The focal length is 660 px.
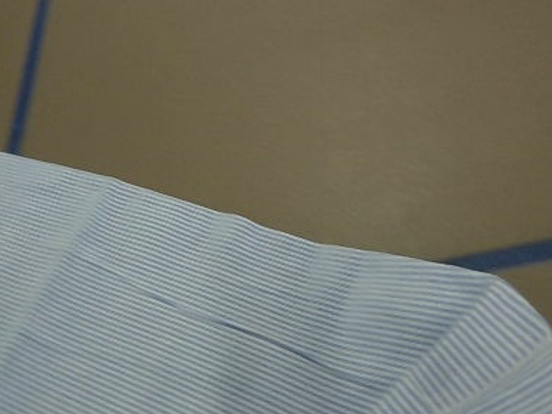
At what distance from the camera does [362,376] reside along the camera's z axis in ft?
0.843

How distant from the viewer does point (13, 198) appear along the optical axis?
354 mm

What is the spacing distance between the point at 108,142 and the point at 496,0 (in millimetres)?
231

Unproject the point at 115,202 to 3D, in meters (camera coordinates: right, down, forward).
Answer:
(-0.081, -0.002, 0.337)

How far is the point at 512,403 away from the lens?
0.638 ft

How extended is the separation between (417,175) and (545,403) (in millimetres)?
139

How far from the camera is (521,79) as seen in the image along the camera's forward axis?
333mm

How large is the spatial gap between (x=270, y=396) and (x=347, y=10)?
0.775 ft

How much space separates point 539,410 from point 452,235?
0.107 m

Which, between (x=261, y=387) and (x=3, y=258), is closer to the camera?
(x=261, y=387)

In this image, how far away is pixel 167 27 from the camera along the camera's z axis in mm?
418

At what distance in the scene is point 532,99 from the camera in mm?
323

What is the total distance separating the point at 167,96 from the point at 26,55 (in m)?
0.117

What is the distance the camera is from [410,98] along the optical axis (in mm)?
340

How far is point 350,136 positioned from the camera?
0.332 meters

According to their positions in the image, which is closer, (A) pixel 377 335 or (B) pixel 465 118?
(A) pixel 377 335

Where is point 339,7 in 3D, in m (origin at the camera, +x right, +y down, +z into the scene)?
(0.038, -0.119, 0.395)

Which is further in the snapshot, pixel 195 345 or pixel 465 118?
pixel 465 118

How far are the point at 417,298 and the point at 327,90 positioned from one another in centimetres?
13.4

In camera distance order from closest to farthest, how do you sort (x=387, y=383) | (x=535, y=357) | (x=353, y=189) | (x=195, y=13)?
(x=535, y=357)
(x=387, y=383)
(x=353, y=189)
(x=195, y=13)

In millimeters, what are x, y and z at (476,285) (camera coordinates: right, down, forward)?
(82, 32, 270)

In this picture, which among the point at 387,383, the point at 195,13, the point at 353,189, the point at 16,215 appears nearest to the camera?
the point at 387,383

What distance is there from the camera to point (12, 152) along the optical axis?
14.84 inches
